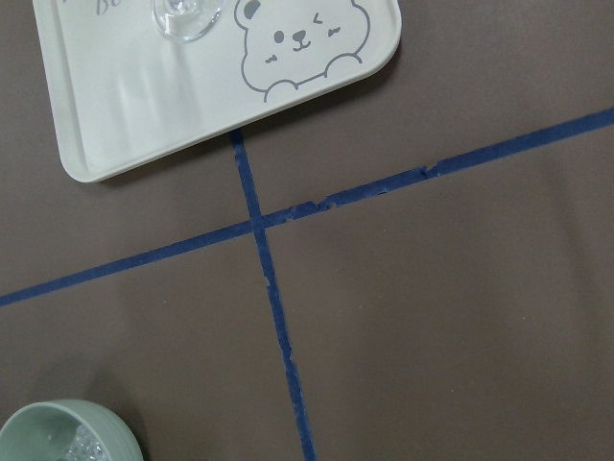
distance camera pixel (264,243)
It's about 34.1 cm away.
I want to know how far pixel (465,448) is from pixel (111,368).
About 29.3 cm, straight-line.
What is the depth value of pixel (465,448)?
It's 28.9 cm away.
